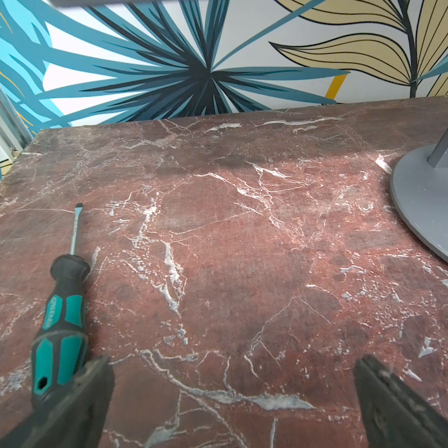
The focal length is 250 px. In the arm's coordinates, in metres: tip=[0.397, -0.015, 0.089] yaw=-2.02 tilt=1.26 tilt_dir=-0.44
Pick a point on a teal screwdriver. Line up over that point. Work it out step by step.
Teal screwdriver: pixel (60, 322)
Going straight down, the gripper lands at: (234, 410)
Offset right in the picture ≈ -0.112 m
Offset up in the picture ≈ 0.041 m
Picture right, in the arm's axes = (cos(yaw), sin(yaw)) = (cos(-2.02), sin(-2.02)) = (-0.434, -0.901)
Picture up, in the arm's axes = (-sin(yaw), cos(yaw)) = (0.901, -0.434)
Move = offset right × picture right + offset up × picture up = -0.112 × (-0.434, -0.901) + 0.041 × (0.901, -0.434) = (0.086, 0.083) m
Target = tip + move = (0.397, -0.015) + (0.086, 0.083) = (0.483, 0.068) m
Distance to move = √(0.086² + 0.083²) = 0.120 m
Lined up before moving (within 0.02 m)? 0.120 ≥ 0.02, so no
